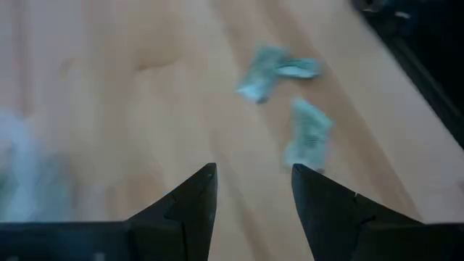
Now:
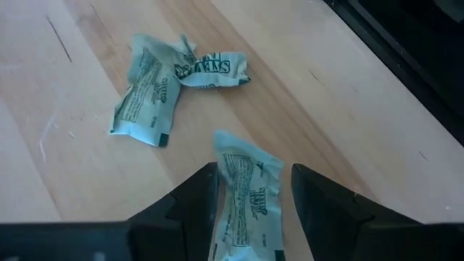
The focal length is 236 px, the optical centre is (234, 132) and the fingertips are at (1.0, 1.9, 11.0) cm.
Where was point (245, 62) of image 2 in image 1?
[318, 65]
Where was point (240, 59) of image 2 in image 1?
[315, 63]
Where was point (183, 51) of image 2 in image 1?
[282, 53]
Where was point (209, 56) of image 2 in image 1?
[296, 59]
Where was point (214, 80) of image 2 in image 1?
[297, 72]
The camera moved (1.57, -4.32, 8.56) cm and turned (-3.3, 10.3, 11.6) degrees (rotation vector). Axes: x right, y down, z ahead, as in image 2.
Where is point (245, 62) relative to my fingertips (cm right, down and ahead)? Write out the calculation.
In image 1: (318, 65)
Lens distortion: small
Corrected for the turn = (318, 65) rotated by (3.3, -10.3, -11.6) degrees = (258, 42)
Shift in y = 42 - 62 = -20 px
Pixels from centre = 42 - 132 = -90 px
Depth = (focal length · move down - pixels from centre · move ahead) / shift = (236 · (-4.32) - (-90) · 8.56) / (-20) = (-1019.52 - (-770.4)) / (-20) = -249.12 / (-20) = 12.5 cm
Right of the camera = (x - centre x) · depth / focal length = (245 - 234) · 12.5 / 236 = 0.6 cm
Down from the camera = (y - centre y) · depth / focal length = (62 - 132) · 12.5 / 236 = -3.7 cm
From the fingertips = (right, down, depth) - fingertips = (0.6, -3.7, 12.5) - (1.0, 1.9, 11.0) = (-0.4, -5.6, 1.5) cm
Would closing now pinch that exact spot? no
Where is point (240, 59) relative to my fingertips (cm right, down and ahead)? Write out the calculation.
In image 1: (315, 63)
Lens distortion: small, but the shift is too small to rely on once the turn is undone
Estimated depth ≈ 12.3 cm
Right of the camera = (x - centre x) · depth / focal length = (240 - 234) · 12.3 / 236 = 0.3 cm
Down from the camera = (y - centre y) · depth / focal length = (59 - 132) · 12.3 / 236 = -3.8 cm
From the fingertips = (right, down, depth) - fingertips = (0.3, -3.8, 12.3) - (1.0, 1.9, 11.0) = (-0.7, -5.7, 1.3) cm
Would closing now pinch that exact spot? no
